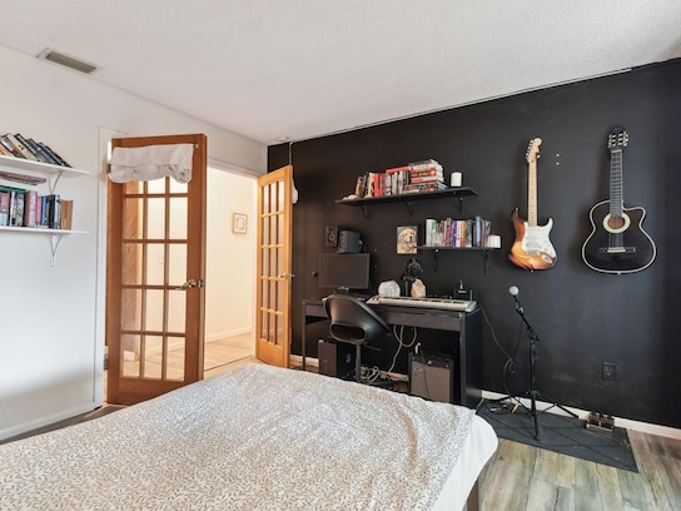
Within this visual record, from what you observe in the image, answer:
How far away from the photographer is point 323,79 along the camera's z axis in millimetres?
2543

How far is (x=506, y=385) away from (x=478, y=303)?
25.3 inches

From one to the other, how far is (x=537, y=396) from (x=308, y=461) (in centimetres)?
219

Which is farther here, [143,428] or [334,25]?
[334,25]

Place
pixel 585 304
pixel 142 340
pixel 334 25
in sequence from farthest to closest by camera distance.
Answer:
pixel 142 340, pixel 585 304, pixel 334 25

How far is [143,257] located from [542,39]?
10.1 feet

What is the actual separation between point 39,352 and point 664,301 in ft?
13.2

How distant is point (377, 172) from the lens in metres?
3.34

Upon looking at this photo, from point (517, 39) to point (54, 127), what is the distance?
3.01 m

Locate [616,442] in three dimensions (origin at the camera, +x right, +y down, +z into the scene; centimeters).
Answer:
(167, 113, 207)

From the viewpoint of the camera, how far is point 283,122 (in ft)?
11.0

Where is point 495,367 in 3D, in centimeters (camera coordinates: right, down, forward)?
(120, 87, 270)

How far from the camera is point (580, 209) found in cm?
239

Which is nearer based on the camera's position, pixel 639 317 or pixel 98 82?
pixel 639 317

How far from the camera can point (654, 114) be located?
2182 mm

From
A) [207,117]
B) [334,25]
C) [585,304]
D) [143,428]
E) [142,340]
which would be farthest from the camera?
[207,117]

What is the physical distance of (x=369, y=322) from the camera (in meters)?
2.66

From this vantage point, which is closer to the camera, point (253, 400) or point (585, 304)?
point (253, 400)

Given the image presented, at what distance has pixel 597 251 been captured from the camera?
2.29m

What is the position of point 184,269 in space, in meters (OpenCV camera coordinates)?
(-1.18, 0.11, 2.79)

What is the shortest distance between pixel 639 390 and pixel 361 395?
202cm

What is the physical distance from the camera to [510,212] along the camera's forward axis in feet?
8.73

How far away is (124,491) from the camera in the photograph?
86 cm
